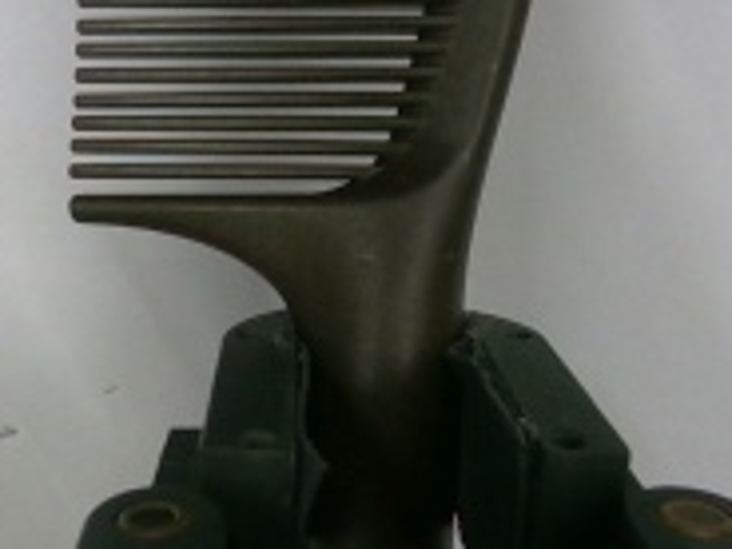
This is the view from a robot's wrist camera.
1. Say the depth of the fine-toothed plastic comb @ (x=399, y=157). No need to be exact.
Approximately 4in.
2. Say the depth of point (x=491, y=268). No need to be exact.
Approximately 6in.
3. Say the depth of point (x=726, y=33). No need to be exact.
Approximately 6in.
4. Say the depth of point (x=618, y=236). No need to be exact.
Approximately 6in.
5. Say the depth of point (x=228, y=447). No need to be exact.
Approximately 3in.
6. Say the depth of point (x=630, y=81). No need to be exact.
Approximately 6in.
